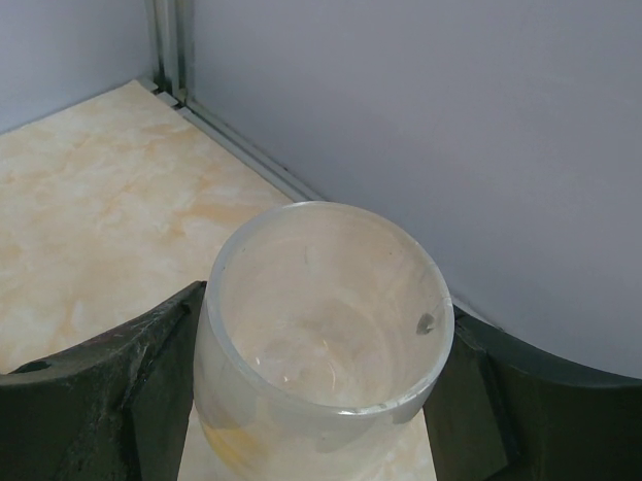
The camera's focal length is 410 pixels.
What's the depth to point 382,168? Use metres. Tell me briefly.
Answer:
Relative to the camera, point 382,168 sits at a depth of 0.350 metres.
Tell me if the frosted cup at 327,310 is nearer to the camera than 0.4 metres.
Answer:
yes
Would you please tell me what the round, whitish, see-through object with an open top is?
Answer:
It is a cup.
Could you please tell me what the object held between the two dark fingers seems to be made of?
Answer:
It seems to be made of translucent plastic.
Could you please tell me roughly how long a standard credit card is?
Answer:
A standard credit card is about 8.6 centimetres long.
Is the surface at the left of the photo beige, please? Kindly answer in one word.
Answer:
Yes
